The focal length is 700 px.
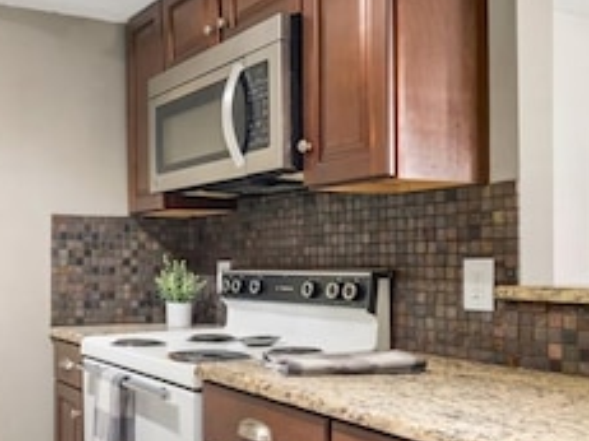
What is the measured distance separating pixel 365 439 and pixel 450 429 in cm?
18

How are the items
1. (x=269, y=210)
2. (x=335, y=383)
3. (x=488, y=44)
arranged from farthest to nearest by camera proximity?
(x=269, y=210)
(x=488, y=44)
(x=335, y=383)

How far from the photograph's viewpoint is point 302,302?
7.71ft

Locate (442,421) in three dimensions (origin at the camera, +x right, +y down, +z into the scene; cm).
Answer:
(22, 33, 119)

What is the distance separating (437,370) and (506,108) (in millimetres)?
678

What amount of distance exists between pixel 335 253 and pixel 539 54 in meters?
0.81

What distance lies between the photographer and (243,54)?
2157 mm

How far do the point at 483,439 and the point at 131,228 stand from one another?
2.12 meters

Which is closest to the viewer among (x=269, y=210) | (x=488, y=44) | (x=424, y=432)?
(x=424, y=432)

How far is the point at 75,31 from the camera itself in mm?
2831

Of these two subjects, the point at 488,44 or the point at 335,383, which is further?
the point at 488,44

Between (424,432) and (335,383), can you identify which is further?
(335,383)

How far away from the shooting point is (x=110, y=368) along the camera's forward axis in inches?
81.8

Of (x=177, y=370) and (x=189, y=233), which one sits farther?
(x=189, y=233)

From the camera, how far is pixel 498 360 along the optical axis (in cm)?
190

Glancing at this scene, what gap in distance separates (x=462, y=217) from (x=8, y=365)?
5.64ft

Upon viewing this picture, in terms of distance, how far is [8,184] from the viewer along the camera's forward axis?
261 centimetres

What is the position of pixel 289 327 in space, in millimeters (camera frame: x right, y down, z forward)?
(-36, 366, 2399)

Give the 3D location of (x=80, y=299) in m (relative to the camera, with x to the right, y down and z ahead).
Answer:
(-0.90, 0.33, 2.77)

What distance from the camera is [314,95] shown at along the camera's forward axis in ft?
6.63

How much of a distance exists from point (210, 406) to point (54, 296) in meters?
1.29

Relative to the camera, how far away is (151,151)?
2.66m

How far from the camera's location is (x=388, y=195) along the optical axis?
2.22 meters
